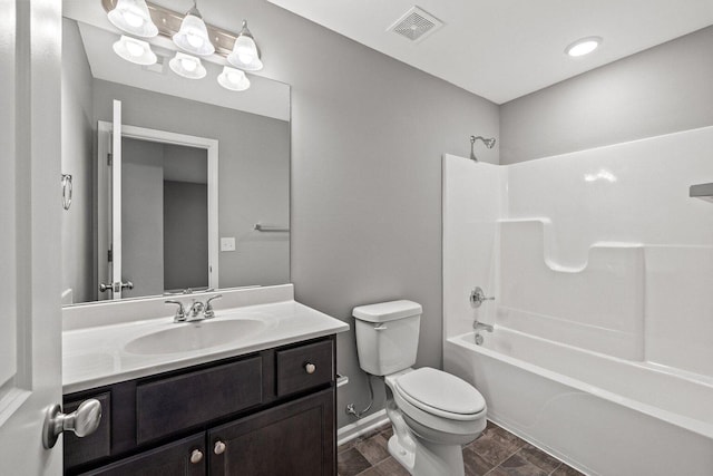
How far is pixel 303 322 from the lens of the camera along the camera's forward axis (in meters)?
1.34

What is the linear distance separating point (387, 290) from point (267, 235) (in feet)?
2.89

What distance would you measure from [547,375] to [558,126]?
1858 mm

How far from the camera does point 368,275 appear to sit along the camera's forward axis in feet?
6.67

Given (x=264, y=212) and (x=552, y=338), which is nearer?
(x=264, y=212)

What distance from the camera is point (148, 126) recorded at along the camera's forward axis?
4.57ft

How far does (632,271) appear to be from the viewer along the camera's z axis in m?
2.04

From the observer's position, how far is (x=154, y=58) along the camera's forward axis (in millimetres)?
1388

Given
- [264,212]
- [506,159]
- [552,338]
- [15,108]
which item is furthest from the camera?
[506,159]

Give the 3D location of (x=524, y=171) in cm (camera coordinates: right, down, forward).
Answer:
(140, -56, 267)

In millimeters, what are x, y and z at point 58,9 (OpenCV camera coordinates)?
(-565, -433, 605)

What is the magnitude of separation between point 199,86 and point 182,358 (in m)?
1.22

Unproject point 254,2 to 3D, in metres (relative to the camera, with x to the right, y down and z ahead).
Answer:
(-0.52, -1.19, 1.62)

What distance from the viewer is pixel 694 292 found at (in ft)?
6.01

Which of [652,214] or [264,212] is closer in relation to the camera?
[264,212]

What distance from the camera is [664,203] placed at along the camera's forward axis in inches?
76.8

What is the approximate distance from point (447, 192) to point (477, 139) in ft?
2.10

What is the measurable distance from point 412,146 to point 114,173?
5.66 ft

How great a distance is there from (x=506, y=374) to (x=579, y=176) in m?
1.51

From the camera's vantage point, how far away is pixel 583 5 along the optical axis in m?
1.67

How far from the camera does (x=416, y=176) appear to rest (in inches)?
89.4

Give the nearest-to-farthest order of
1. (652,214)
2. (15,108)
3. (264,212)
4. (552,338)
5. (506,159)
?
(15,108) < (264,212) < (652,214) < (552,338) < (506,159)

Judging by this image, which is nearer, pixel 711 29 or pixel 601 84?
pixel 711 29
